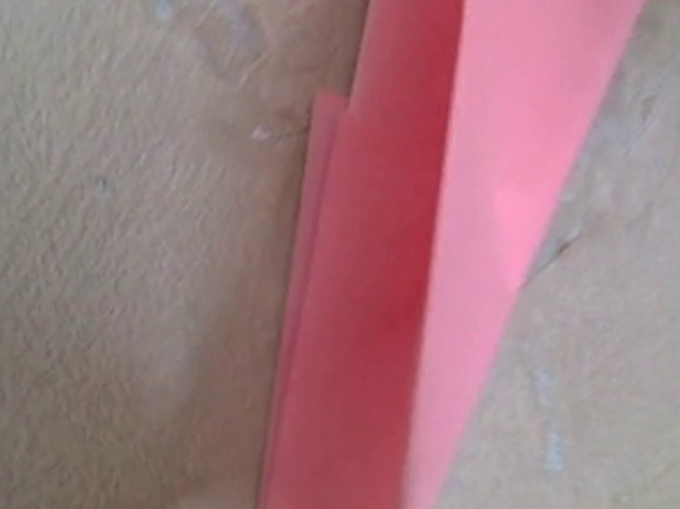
<question>Point to the paper, then give the depth in centimetres. Not visible? Then just say "n/a".</question>
<answer>(437,264), 12.2 cm</answer>
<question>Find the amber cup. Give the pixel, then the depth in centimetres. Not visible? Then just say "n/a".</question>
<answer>n/a</answer>
